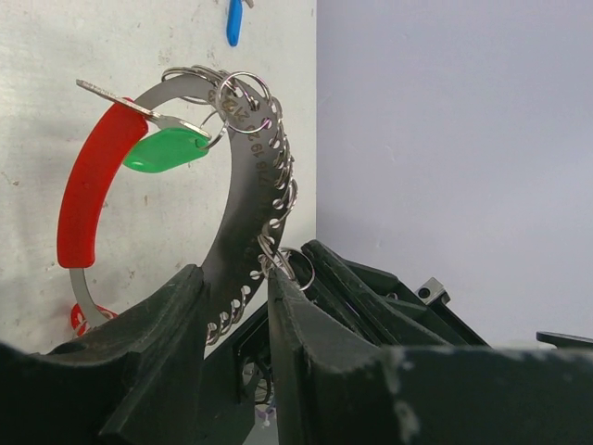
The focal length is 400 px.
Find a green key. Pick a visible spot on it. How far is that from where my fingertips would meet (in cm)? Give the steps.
Where the fingertips would meet: pixel (235, 273), depth ≈ 14.9 cm
Green key: pixel (173, 147), depth ≈ 16.3 cm
Ahead = object depth − fingertip depth = 16.3 − 14.9 = 1.4 cm
Right of the fingertips ≈ -2.5 cm
Down from the fingertips ≈ -4.9 cm
Straight-line distance = √(ahead² + right² + down²) = √(1.4² + (-2.5)² + (-4.9)²) = 5.7 cm
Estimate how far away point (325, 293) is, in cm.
16.7
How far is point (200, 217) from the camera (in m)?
0.35
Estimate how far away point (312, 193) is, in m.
0.69
